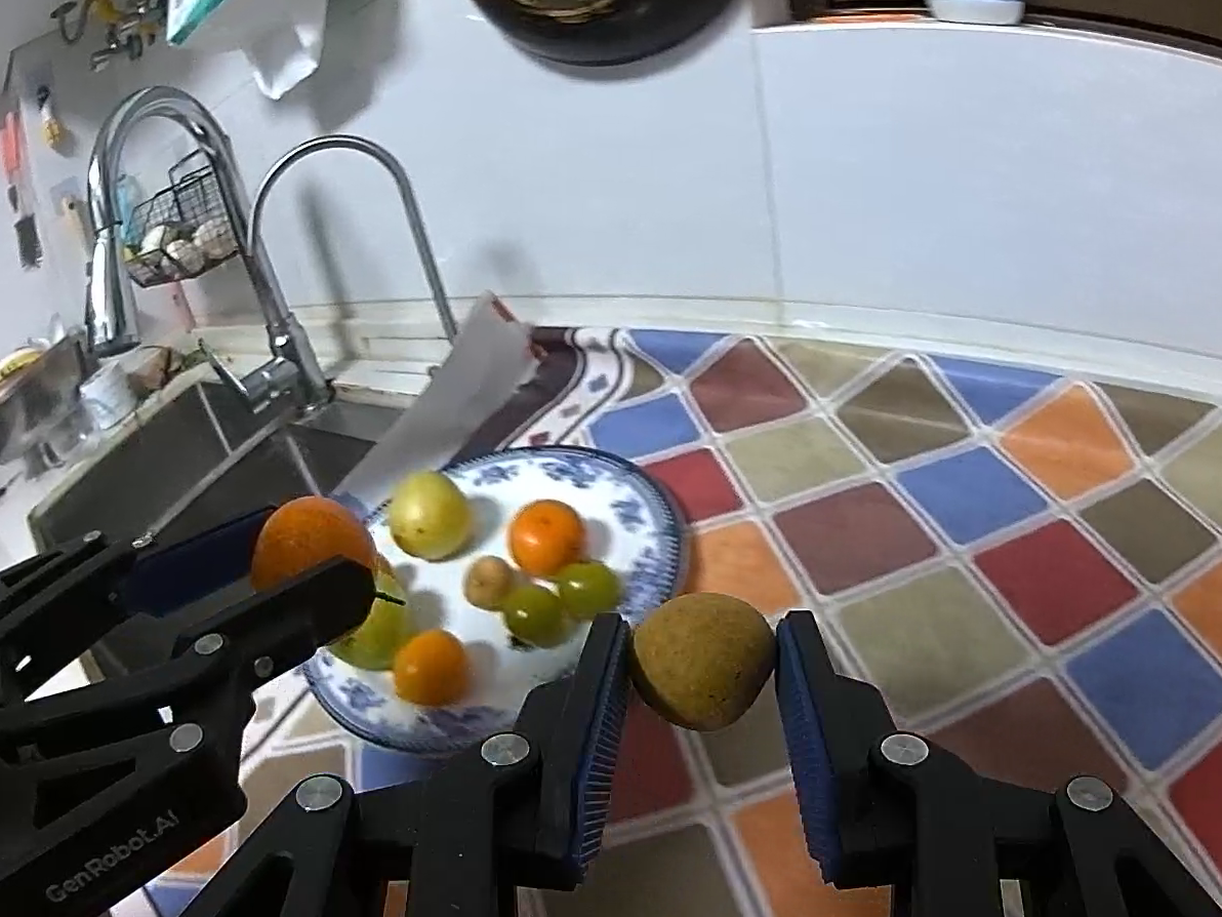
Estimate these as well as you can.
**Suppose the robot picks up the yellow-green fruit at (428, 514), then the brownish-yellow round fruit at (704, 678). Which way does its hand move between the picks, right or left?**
right

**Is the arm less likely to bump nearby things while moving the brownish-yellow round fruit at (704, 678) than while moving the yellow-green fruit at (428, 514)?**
yes

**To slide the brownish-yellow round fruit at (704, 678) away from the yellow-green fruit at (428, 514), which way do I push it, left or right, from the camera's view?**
right

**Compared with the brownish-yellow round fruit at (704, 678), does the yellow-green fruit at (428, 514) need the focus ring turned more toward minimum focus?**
no

